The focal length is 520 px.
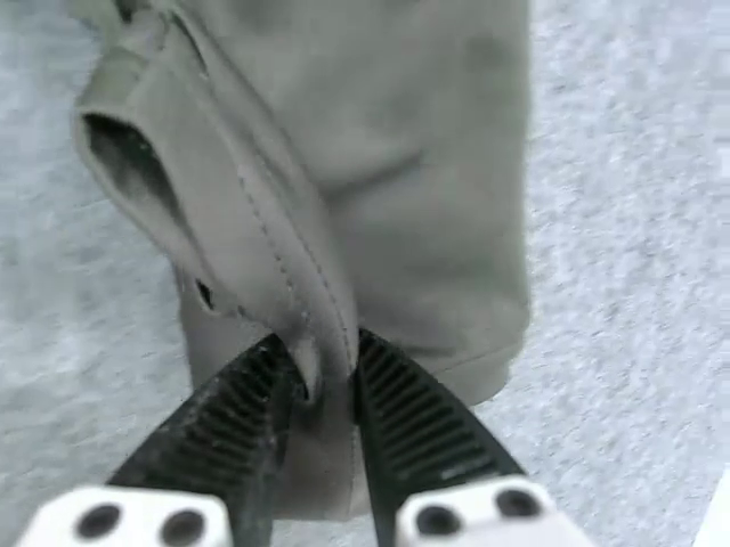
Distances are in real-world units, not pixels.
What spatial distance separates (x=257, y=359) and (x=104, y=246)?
70mm

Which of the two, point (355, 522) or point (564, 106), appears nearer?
point (564, 106)

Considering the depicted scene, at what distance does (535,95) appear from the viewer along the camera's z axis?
0.195 m

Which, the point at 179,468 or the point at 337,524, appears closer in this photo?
the point at 179,468

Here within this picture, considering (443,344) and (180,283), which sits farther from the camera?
(443,344)

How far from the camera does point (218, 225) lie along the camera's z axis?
0.116 metres

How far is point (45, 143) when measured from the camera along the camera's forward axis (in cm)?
13.8

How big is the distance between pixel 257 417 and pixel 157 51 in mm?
78

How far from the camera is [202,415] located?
3.80 inches

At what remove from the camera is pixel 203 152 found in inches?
4.42

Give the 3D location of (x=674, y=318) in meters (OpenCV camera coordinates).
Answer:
(0.175, 0.029, 0.288)

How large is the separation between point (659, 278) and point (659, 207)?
0.042 meters

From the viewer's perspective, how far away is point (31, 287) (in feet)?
0.496

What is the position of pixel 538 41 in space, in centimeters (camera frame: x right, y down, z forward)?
(6.5, -8.1, 18.6)

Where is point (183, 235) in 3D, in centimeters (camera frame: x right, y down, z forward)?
(-4.0, -0.7, 11.8)

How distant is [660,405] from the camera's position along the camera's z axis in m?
0.322

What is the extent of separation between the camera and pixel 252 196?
4.58 inches

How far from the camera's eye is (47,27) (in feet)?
0.421

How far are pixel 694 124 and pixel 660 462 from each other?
23.6 cm

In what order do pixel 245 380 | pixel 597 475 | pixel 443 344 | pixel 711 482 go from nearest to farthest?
pixel 245 380 → pixel 443 344 → pixel 597 475 → pixel 711 482

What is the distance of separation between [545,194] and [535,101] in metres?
0.039

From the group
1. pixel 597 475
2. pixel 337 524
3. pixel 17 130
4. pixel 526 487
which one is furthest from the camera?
pixel 597 475

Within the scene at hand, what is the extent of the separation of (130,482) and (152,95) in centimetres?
7.3
